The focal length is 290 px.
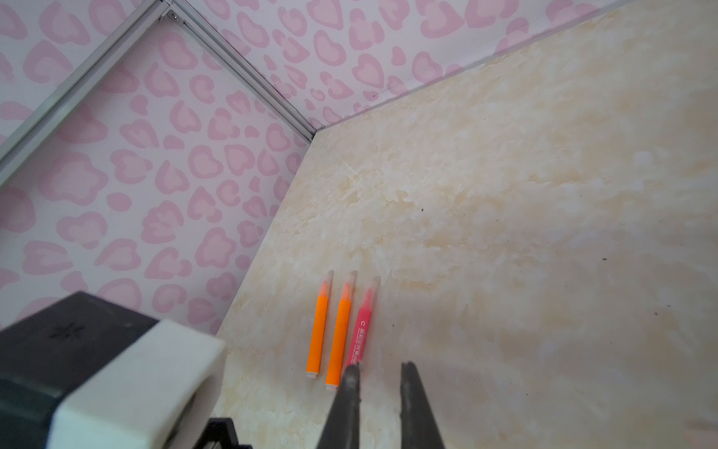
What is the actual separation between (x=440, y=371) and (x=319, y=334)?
0.176 metres

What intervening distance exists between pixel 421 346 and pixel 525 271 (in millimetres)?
123

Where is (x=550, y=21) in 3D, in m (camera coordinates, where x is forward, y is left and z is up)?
(0.384, -0.273, 0.270)

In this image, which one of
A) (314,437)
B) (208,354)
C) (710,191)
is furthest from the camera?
(314,437)

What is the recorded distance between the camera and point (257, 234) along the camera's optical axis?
75.9cm

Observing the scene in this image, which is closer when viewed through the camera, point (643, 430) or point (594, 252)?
point (643, 430)

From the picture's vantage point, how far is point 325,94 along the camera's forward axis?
0.695 m

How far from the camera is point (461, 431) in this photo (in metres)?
0.235

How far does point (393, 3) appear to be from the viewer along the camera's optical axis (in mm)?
458

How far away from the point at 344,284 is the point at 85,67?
57.4 cm

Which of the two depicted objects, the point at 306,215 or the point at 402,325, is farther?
the point at 306,215

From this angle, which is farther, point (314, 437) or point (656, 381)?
point (314, 437)

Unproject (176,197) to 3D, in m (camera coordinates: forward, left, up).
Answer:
(0.645, 0.390, 0.055)

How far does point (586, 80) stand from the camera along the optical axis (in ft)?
0.993

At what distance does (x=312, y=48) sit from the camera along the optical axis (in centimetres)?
59.8

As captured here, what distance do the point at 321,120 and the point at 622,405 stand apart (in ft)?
2.505

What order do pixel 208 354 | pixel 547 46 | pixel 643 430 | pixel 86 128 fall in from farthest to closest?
pixel 86 128 > pixel 547 46 > pixel 643 430 > pixel 208 354

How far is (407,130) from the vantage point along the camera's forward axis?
1.618 feet

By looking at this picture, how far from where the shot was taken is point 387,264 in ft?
1.235

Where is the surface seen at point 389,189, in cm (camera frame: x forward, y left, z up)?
(44.9, -5.0, 5.1)

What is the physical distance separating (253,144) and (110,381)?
751 millimetres

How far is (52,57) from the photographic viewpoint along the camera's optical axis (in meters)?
0.522

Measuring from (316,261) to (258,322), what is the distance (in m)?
0.149
